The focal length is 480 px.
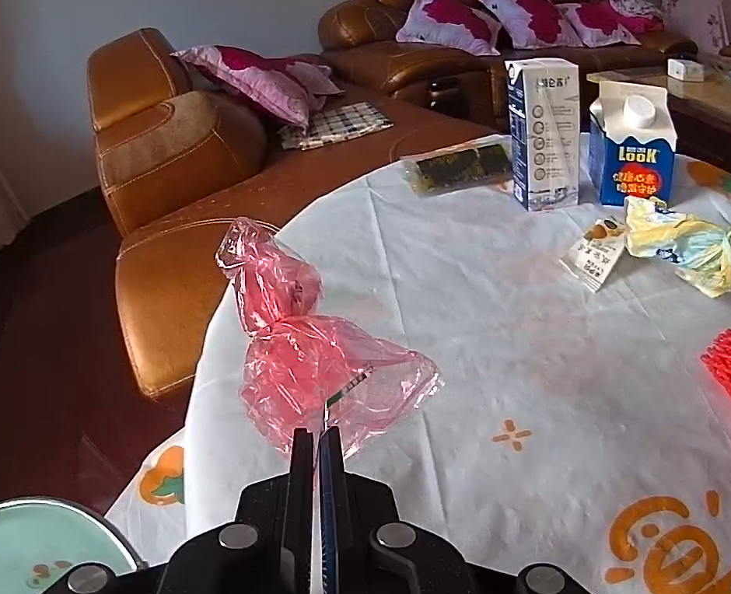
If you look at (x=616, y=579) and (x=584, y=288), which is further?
(x=584, y=288)

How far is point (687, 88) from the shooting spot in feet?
4.392

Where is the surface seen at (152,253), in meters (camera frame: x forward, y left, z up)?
(0.912, 0.433, 0.093)

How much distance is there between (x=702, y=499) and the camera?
0.179m

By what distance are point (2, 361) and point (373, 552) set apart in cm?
193.6

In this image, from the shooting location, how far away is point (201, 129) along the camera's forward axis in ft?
3.606

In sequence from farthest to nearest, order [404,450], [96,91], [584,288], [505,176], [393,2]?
1. [393,2]
2. [96,91]
3. [505,176]
4. [584,288]
5. [404,450]

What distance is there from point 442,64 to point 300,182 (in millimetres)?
1130

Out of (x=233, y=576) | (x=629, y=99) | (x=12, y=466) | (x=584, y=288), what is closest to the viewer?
(x=233, y=576)

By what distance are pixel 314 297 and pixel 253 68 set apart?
4.548ft

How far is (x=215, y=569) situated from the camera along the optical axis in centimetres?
6.5

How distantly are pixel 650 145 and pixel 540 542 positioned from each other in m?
0.351

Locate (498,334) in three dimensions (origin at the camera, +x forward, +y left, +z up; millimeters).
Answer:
(295, -84, -23)

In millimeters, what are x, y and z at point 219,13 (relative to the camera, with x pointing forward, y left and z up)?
(2160, 731, 1532)

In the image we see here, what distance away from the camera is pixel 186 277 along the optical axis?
2.793 ft

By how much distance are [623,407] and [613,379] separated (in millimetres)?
21

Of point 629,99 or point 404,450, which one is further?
point 629,99

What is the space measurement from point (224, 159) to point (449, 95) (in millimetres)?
1140

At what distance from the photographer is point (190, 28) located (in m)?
2.138

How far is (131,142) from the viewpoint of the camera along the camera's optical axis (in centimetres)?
104.9

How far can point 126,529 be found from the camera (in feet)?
1.464

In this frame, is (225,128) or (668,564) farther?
(225,128)

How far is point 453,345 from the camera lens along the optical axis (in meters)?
0.293
